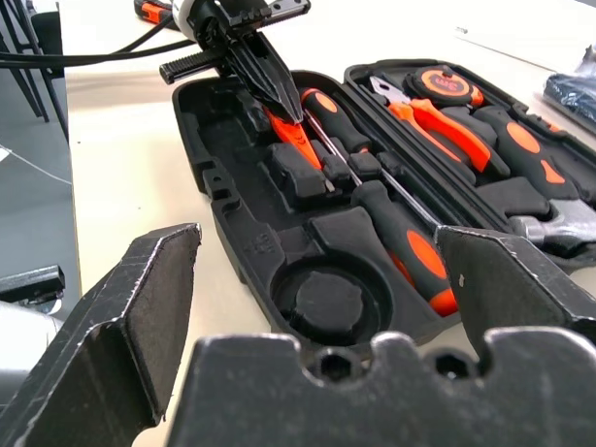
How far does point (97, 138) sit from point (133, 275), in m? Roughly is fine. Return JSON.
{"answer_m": 0.26}
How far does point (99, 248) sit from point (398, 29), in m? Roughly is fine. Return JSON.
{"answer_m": 0.52}
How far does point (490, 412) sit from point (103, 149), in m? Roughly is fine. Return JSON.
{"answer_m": 0.30}
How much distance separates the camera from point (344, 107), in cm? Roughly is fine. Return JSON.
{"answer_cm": 30}
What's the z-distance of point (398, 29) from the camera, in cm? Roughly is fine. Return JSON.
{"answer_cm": 55}
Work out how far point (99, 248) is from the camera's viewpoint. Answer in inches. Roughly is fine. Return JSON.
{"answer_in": 8}
